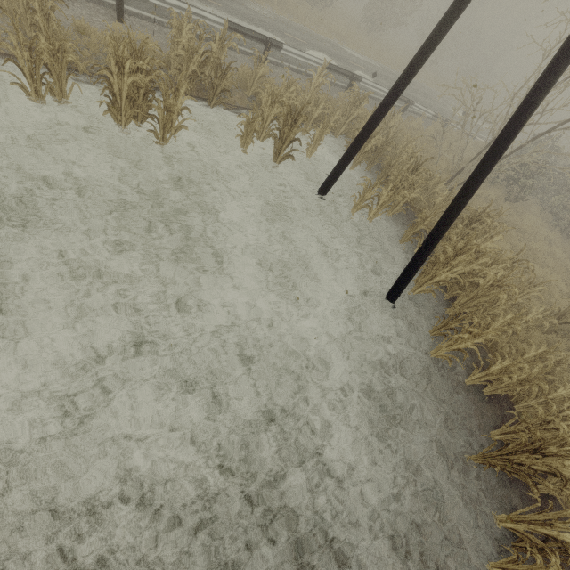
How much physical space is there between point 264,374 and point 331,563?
2.59m

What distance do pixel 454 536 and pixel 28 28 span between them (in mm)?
13001

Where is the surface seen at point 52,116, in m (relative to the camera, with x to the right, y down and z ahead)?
(-4.99, -3.63, 6.12)

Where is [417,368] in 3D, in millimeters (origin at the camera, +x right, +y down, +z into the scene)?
(2933, 1847, 6320)

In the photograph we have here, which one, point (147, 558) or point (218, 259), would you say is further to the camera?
point (218, 259)

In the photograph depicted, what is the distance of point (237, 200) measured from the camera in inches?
277

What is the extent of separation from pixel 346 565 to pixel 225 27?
1110 centimetres

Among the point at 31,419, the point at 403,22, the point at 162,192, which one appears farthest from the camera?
the point at 403,22

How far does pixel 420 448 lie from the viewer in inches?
206

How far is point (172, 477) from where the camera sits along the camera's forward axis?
359 centimetres

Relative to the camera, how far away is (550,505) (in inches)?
177

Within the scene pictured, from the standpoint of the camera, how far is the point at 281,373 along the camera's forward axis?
4.98 m

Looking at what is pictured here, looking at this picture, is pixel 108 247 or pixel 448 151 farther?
pixel 448 151

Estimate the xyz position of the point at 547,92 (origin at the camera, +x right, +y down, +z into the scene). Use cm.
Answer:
(402, -295, 437)

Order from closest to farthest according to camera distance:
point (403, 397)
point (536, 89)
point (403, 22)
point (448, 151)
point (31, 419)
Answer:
point (31, 419) < point (536, 89) < point (403, 397) < point (448, 151) < point (403, 22)

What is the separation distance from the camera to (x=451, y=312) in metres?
6.55

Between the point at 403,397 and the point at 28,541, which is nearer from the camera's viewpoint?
the point at 28,541

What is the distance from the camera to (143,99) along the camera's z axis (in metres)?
6.33

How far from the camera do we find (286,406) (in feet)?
15.4

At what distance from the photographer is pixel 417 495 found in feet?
15.5

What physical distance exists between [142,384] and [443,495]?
5.29 meters

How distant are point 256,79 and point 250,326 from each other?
27.3ft

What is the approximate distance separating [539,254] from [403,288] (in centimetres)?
1015
